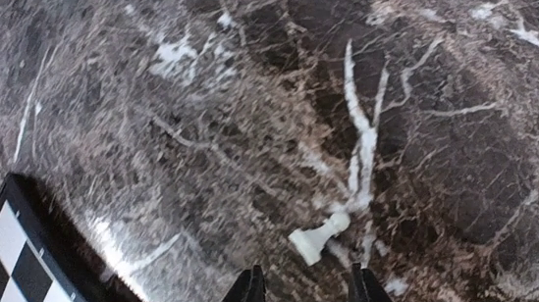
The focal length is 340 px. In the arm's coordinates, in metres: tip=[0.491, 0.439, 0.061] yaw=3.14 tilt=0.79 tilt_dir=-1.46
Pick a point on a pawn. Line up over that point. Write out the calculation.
Pawn: at (310, 240)
Where the gripper would land: (317, 268)
Gap right in the image ≈ -0.003 m
Gap up in the image ≈ 0.012 m
Image right, in the arm's axes = (cos(yaw), sin(yaw)) = (cos(3.14), sin(3.14)) = (-1.000, 0.002)
Image up, in the arm's axes = (-sin(yaw), cos(yaw)) = (-0.002, -1.000)
Move = gap right × image right + gap up × image up = -0.003 × (-1.000, 0.002) + 0.012 × (-0.002, -1.000) = (0.003, -0.012) m
New position = tip + move = (0.491, 0.439) + (0.003, -0.012) = (0.494, 0.427) m
Length of the move = √(0.003² + (-0.012)²) = 0.012 m
Lined up before moving (within 0.02 m)? 0.012 < 0.02, so yes
